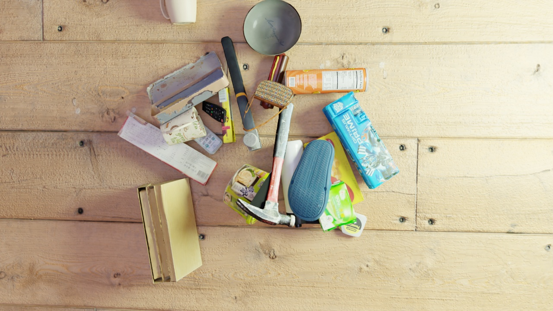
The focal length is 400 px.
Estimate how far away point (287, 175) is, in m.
1.019
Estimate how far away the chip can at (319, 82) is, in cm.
103.6
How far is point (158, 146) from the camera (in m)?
1.055
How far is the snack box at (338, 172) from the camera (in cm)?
105.6
